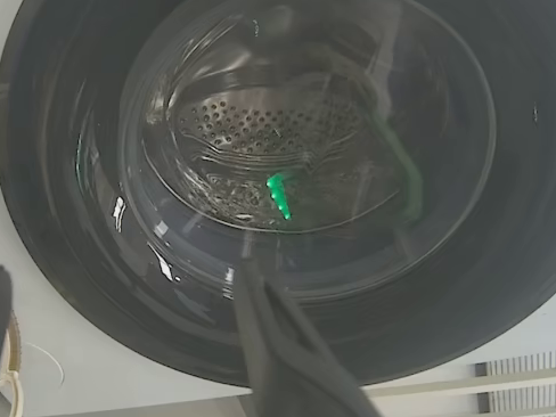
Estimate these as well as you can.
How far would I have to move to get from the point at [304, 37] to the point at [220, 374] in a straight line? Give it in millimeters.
319 mm

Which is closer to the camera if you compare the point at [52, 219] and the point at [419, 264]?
the point at [52, 219]

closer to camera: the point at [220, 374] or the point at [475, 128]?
the point at [475, 128]

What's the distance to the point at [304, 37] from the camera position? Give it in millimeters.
440 mm

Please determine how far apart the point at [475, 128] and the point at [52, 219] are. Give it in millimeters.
338 mm

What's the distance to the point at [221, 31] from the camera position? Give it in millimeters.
417 mm

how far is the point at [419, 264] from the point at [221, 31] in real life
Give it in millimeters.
260 mm

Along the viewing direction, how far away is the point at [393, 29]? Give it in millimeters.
432 mm

